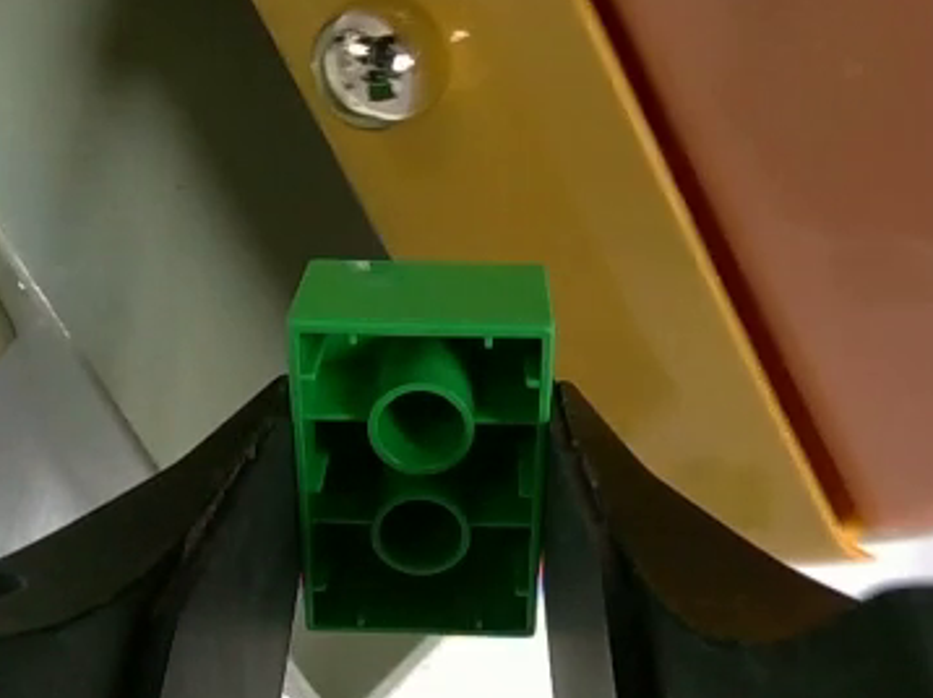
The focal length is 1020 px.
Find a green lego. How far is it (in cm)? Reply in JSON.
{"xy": [420, 480], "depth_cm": 13.1}
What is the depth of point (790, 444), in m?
0.166
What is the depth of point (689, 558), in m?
0.084
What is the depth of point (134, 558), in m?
0.083
